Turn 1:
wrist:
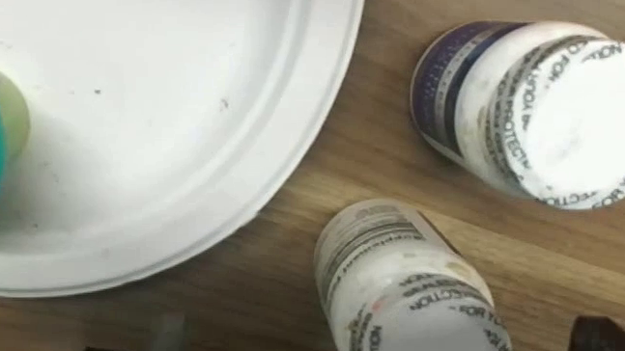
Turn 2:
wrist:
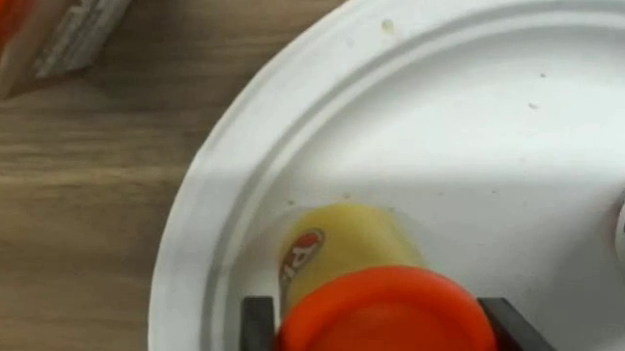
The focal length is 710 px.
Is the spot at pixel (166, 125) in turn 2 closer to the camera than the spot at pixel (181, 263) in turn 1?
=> Yep
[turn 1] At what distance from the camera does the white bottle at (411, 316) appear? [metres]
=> Roughly 0.175 m
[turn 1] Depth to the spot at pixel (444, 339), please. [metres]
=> Roughly 0.177 m
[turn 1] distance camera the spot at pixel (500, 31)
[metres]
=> Roughly 0.200 m
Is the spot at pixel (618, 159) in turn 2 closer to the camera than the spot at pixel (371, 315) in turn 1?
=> Nope
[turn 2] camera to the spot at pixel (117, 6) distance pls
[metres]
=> Roughly 0.170 m
